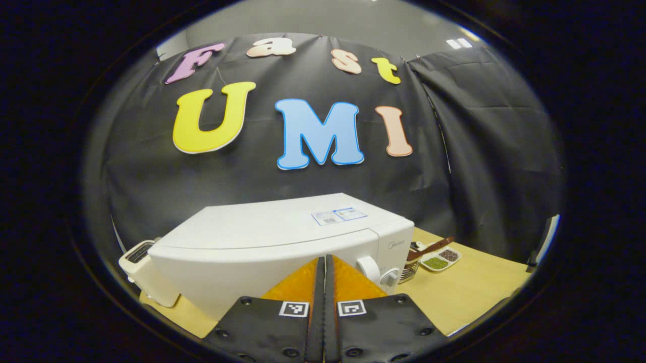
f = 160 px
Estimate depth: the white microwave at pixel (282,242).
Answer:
18.9 cm
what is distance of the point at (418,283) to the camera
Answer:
31.5 cm
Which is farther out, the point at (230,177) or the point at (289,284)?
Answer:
the point at (230,177)
